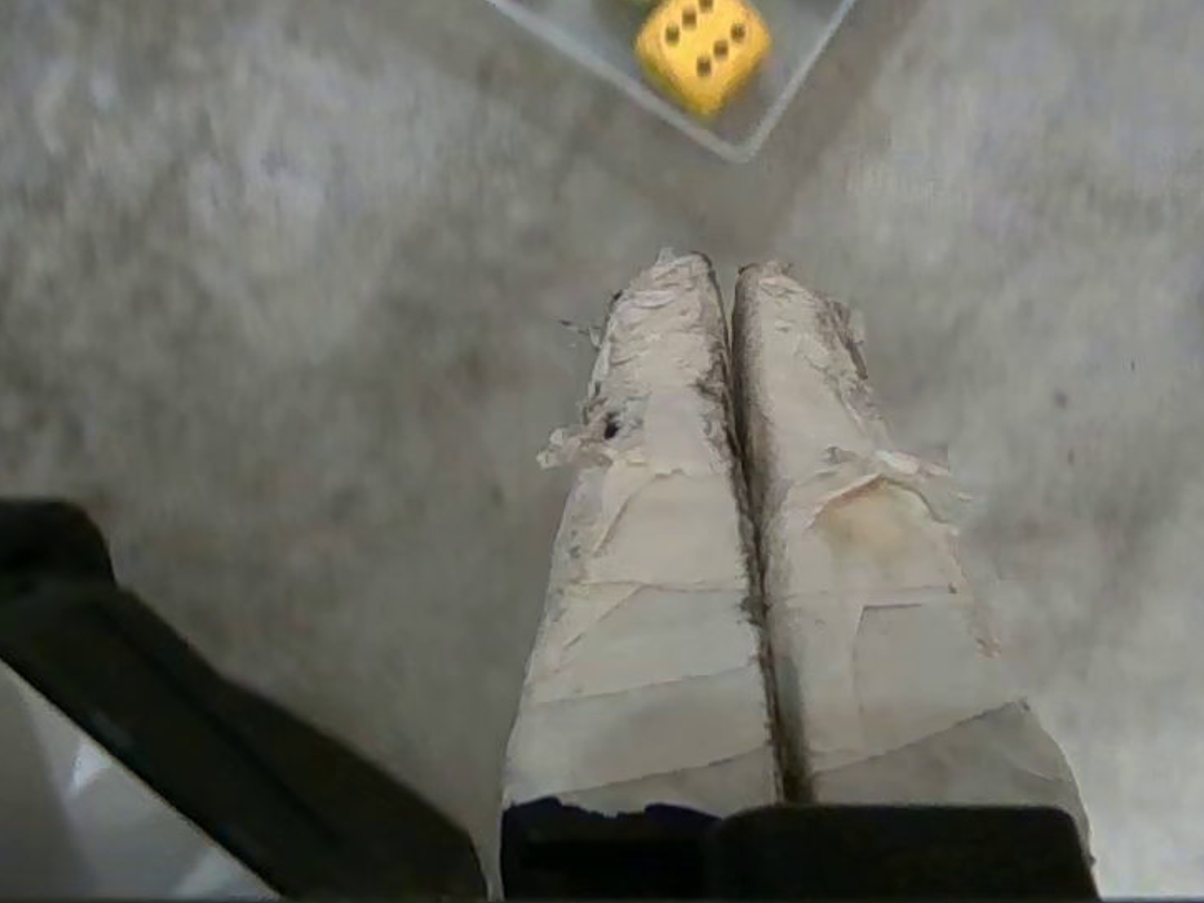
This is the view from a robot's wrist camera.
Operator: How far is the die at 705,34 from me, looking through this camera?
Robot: 502 mm
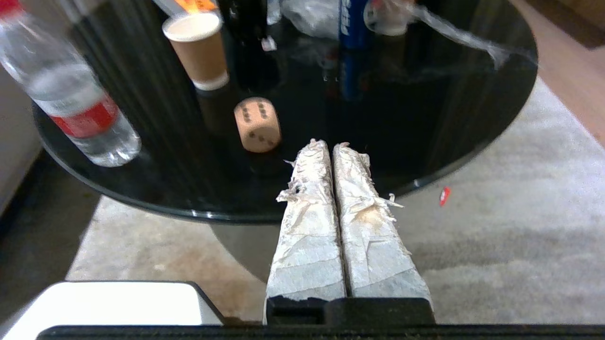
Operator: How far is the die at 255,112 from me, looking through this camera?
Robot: 384 mm
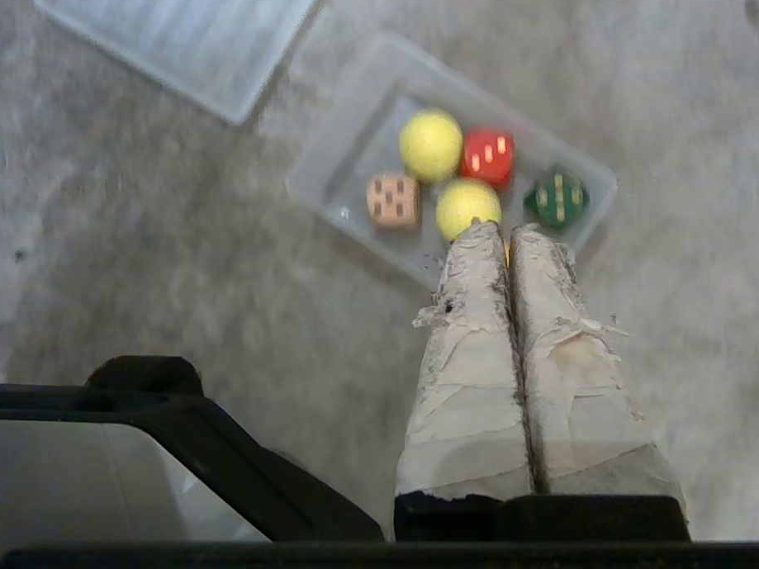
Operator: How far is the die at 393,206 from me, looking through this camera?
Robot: 517 mm
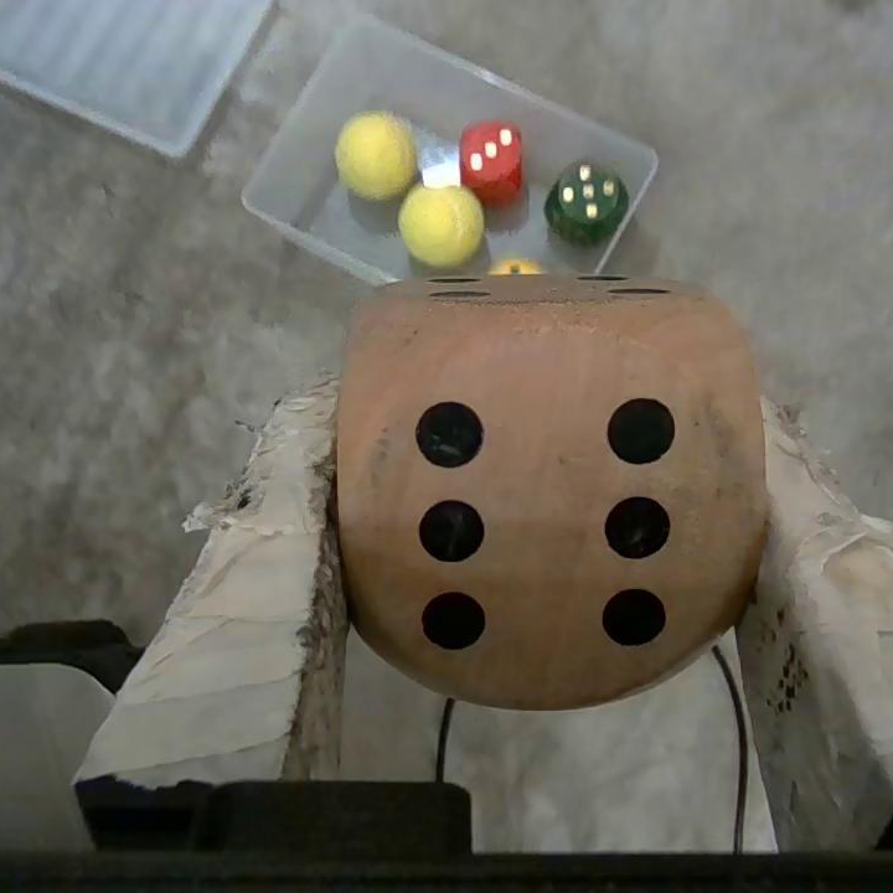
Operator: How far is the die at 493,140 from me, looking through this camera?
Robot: 607 mm
